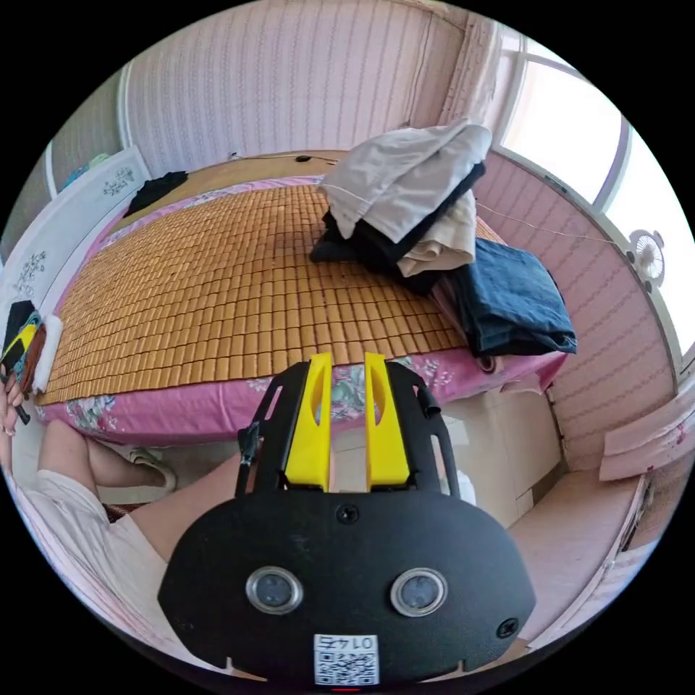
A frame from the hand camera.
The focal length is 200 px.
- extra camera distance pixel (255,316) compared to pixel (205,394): 74 millimetres
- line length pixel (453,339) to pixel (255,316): 394 millimetres
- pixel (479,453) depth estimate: 830 millimetres
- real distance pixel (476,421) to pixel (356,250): 994 millimetres
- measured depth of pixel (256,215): 557 millimetres
